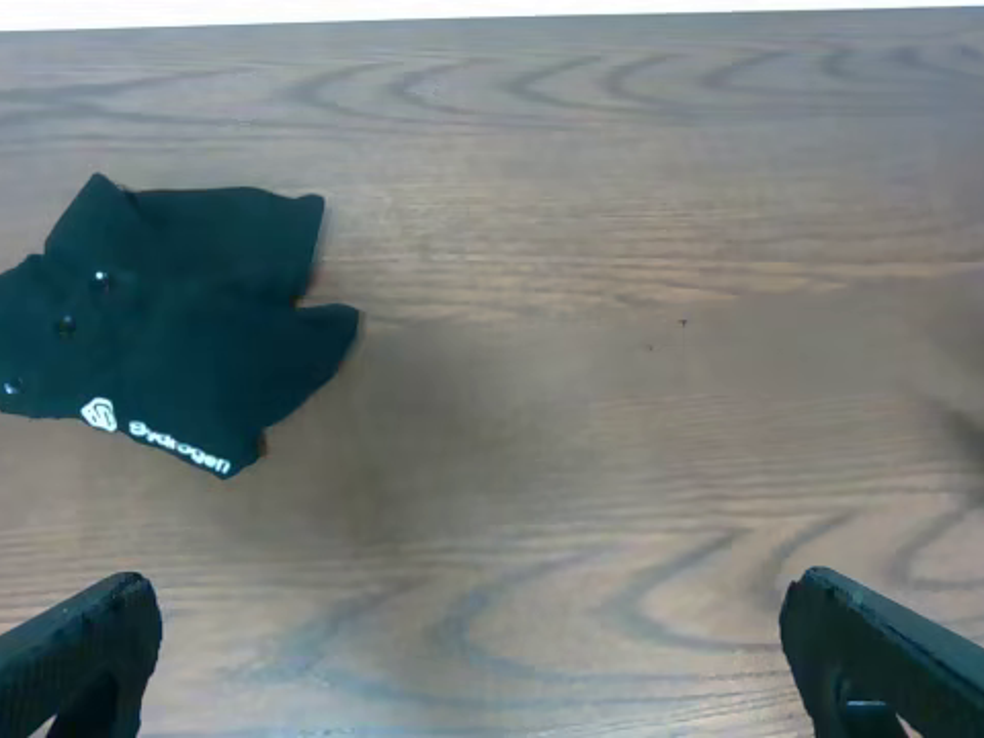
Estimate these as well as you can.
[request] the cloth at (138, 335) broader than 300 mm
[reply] No.
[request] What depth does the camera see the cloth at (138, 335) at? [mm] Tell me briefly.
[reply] 411 mm, roughly.
